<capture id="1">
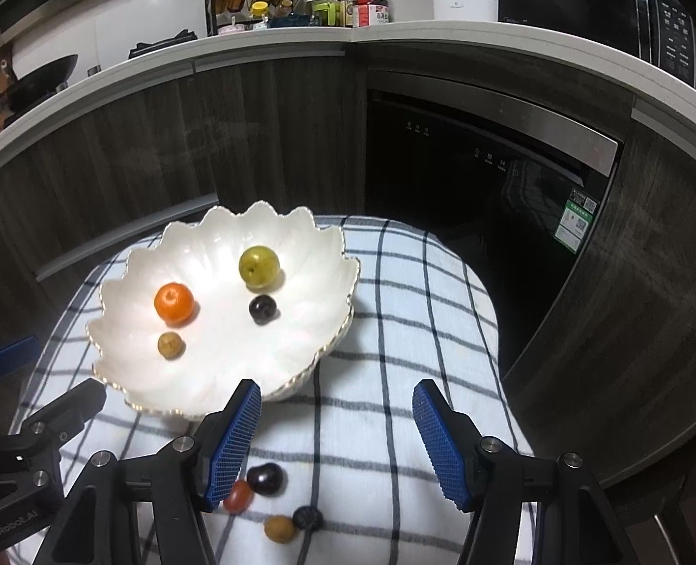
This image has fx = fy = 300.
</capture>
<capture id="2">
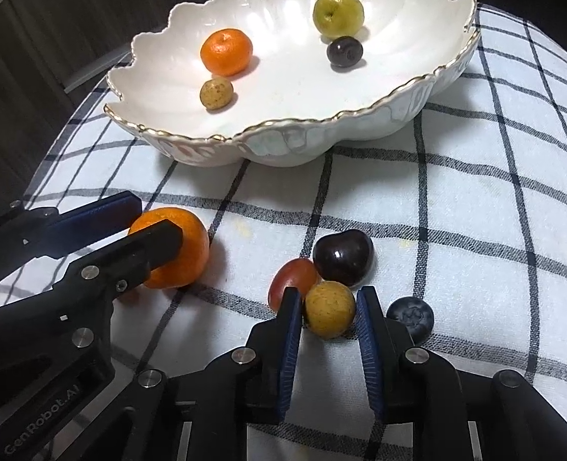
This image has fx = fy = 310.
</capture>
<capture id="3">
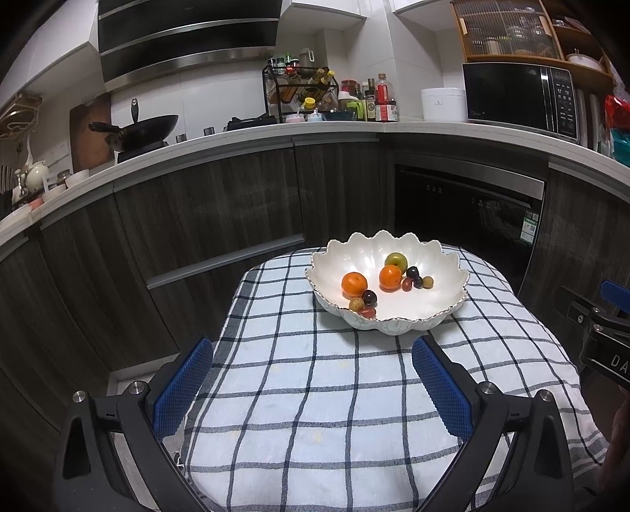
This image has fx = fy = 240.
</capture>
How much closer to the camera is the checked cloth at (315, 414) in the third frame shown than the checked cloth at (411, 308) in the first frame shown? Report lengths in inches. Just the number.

3.1

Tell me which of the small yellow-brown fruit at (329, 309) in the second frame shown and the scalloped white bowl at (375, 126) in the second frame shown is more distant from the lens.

scalloped white bowl

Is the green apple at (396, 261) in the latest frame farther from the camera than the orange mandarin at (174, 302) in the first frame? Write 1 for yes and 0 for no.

1

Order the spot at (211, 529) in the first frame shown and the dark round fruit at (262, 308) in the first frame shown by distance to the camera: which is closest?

spot at (211, 529) in the first frame shown

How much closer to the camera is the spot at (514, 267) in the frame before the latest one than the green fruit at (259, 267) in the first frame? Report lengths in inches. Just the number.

7.6

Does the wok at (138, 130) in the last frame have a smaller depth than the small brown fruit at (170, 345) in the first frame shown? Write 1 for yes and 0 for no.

0

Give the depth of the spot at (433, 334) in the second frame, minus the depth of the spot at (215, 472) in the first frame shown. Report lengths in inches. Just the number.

2.4

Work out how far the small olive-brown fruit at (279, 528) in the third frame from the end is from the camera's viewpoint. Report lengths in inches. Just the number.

5.8

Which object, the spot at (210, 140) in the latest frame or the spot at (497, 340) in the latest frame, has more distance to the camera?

spot at (210, 140) in the latest frame

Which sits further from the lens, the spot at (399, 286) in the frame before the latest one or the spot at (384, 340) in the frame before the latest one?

spot at (399, 286) in the frame before the latest one

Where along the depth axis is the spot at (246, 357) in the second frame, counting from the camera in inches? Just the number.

3.2

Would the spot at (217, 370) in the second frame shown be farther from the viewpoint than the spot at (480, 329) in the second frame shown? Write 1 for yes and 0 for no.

0

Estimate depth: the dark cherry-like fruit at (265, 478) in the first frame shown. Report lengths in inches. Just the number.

6.9

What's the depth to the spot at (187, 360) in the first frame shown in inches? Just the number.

10.4

